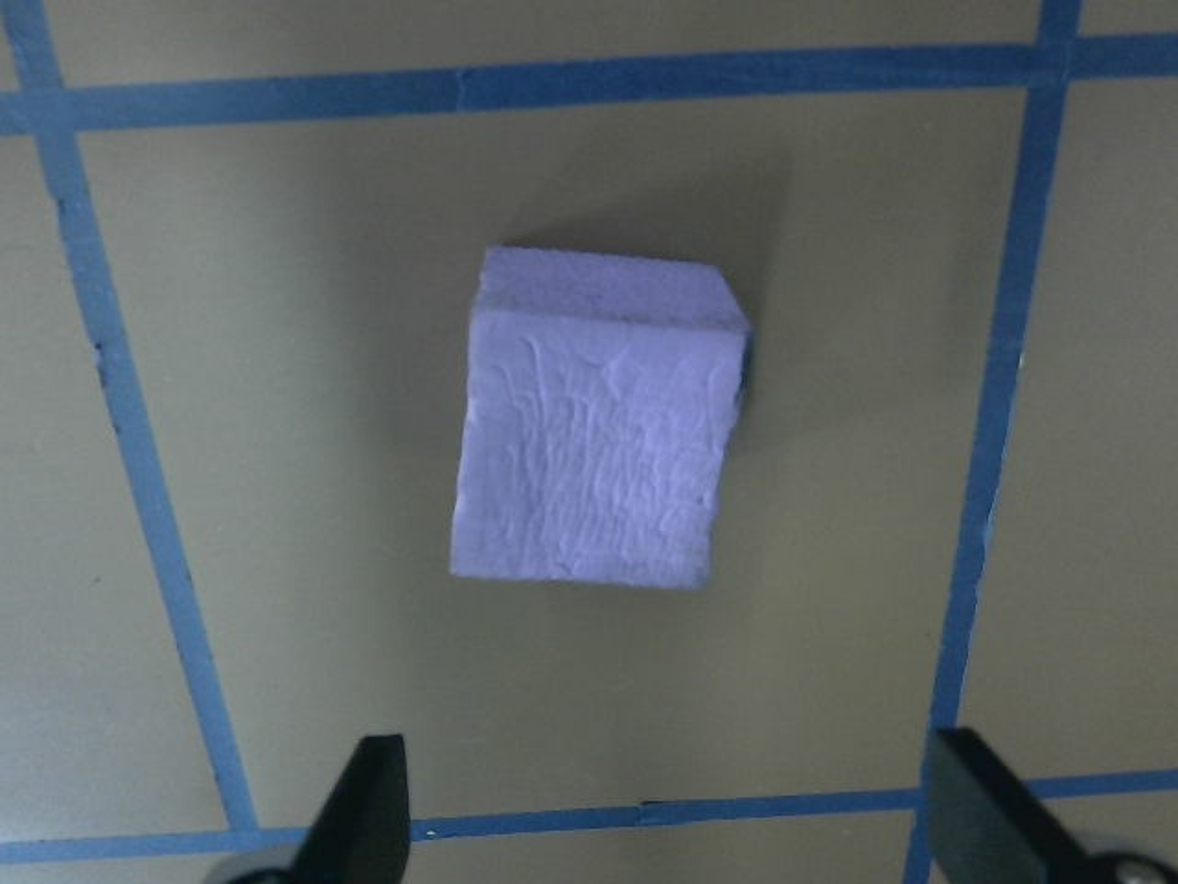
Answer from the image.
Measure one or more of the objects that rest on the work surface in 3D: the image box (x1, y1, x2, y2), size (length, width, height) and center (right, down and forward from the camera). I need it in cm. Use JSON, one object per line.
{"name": "purple foam block", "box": [451, 247, 751, 587], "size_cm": [6.3, 5.6, 5.9], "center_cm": [0.1, -1.0, 20.5]}

